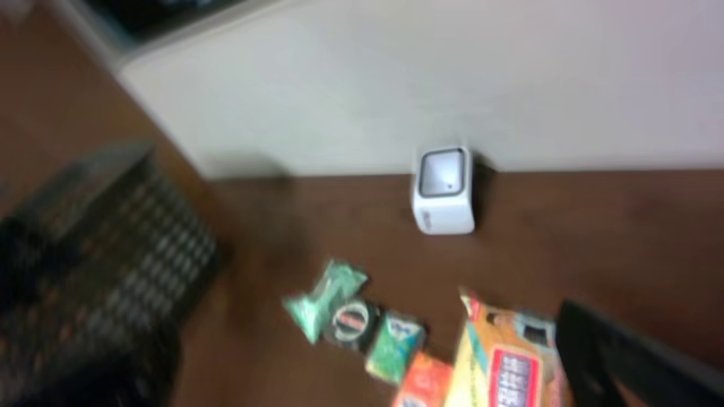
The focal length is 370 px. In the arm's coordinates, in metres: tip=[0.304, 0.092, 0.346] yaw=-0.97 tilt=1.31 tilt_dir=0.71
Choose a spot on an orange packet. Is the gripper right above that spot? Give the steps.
Orange packet: at (423, 390)
Going straight down, the gripper lands: below the image
Gap right in the image ≈ -0.063 m
Gap up in the image ≈ 0.118 m
Image right, in the arm's axes = (cos(yaw), sin(yaw)) = (cos(-0.97), sin(-0.97)) = (0.565, -0.825)
Image up, in the arm's axes = (-sin(yaw), cos(yaw)) = (0.825, 0.565)
Move = gap right × image right + gap up × image up = -0.063 × (0.565, -0.825) + 0.118 × (0.825, 0.565) = (0.062, 0.119) m
New position = tip + move = (0.304, 0.092) + (0.062, 0.119) = (0.366, 0.211) m
Distance to move = √(0.062² + 0.119²) = 0.134 m
Lined up (within 0.02 m)? 0.134 ≥ 0.02, so no
